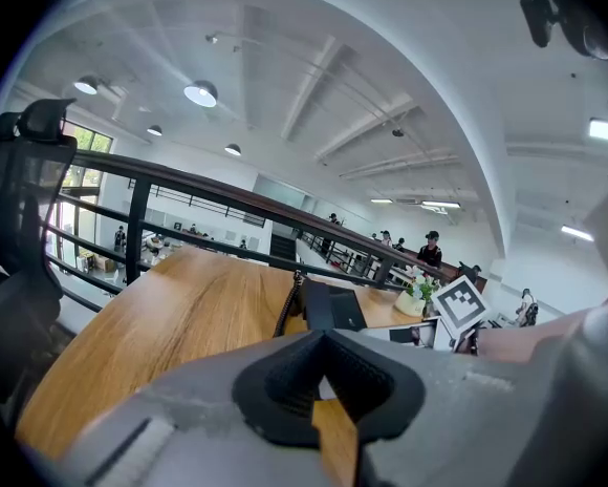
Estimate how far from the lens the telephone near [331, 308] is. [feet]
In camera coordinates, the telephone near [331, 308] has a depth of 0.8 ft.
How far back is the surface at [354, 197] relative to the surface at [420, 301], as seen by the camera (feet)?
Taking the surface at [420, 301] as the reference, the surface at [354, 197] is farther away by 18.9 ft.
Please compare the surface at [365, 302] and the surface at [437, 216] and say which is nearer to the camera.
In the depth comparison of the surface at [365, 302] and the surface at [437, 216], the closer one is the surface at [365, 302].
Q: distance between the surface at [353, 195] and the telephone near [331, 308] (feet)?
The distance from the surface at [353, 195] to the telephone near [331, 308] is 21.9 ft.
